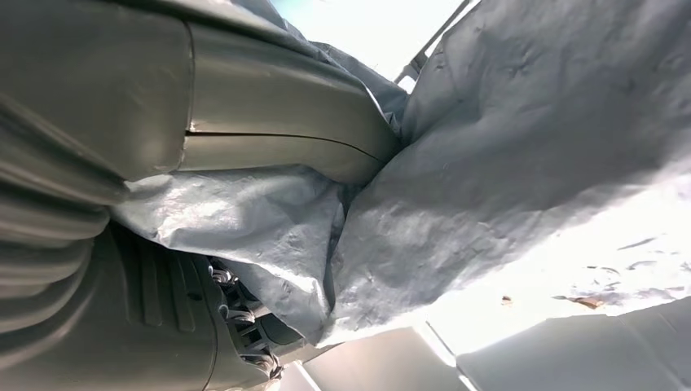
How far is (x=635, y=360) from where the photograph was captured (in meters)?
2.256
